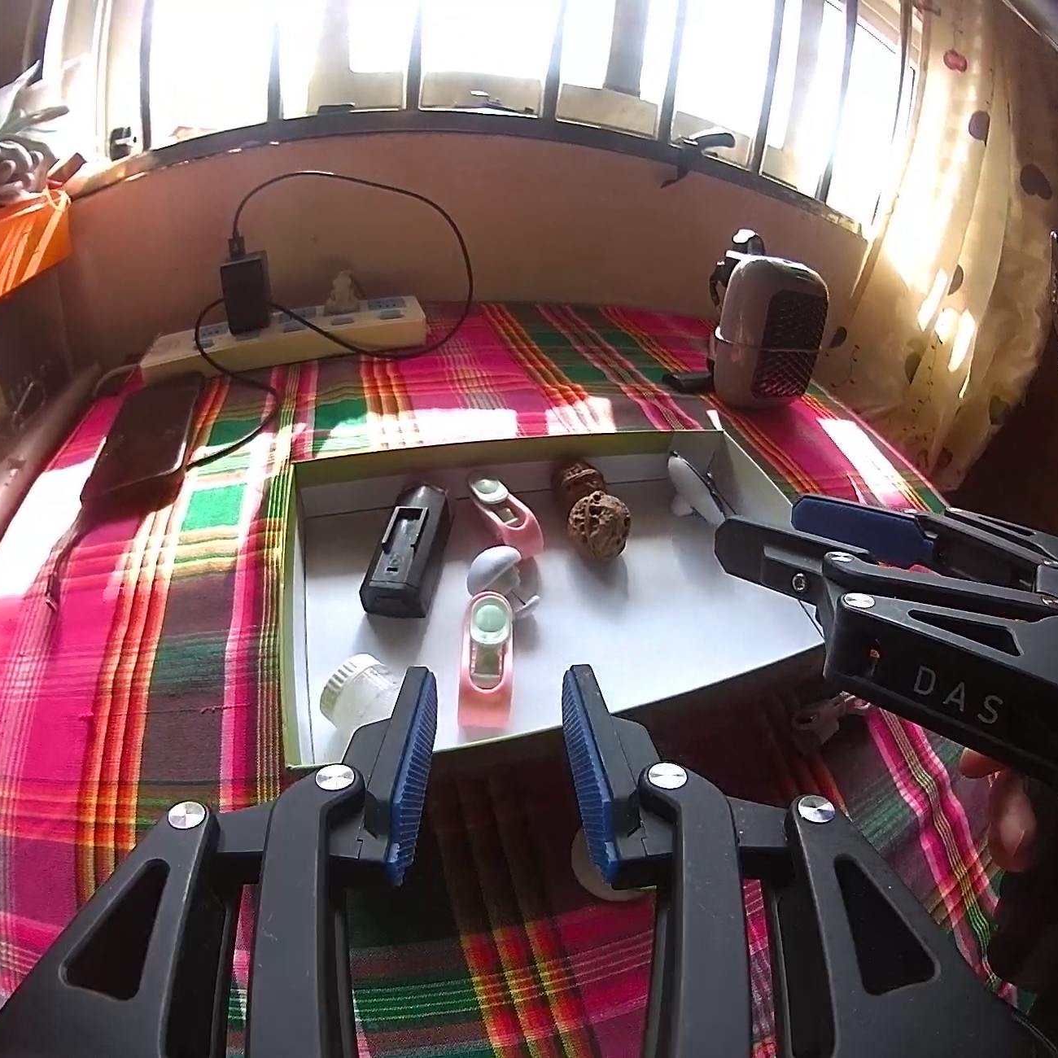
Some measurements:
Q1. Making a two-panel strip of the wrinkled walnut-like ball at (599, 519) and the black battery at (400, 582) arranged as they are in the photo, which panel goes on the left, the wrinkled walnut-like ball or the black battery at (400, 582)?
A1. The black battery.

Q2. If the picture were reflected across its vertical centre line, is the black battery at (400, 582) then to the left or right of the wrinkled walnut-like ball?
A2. Right.

